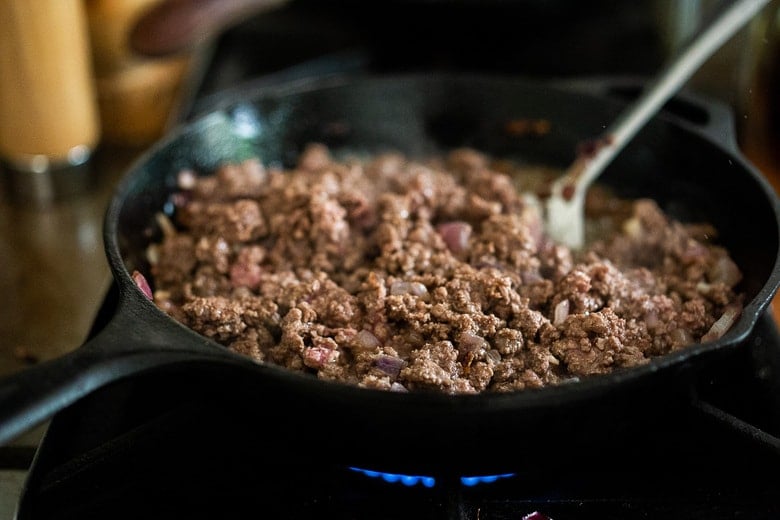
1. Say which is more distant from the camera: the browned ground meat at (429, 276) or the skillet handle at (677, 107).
the skillet handle
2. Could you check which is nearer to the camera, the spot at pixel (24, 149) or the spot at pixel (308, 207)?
the spot at pixel (308, 207)
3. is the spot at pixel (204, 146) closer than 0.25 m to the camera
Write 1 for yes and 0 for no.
0
